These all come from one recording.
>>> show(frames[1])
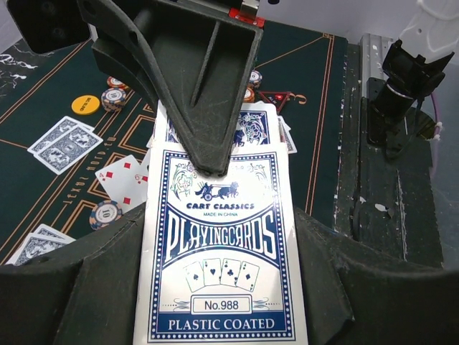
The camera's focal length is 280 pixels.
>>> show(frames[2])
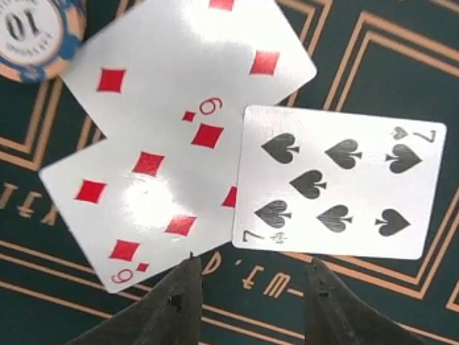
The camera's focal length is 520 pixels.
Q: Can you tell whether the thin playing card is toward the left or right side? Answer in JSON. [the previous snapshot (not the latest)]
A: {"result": "left"}
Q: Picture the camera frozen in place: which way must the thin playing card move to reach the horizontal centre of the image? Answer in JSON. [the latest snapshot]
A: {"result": "left"}
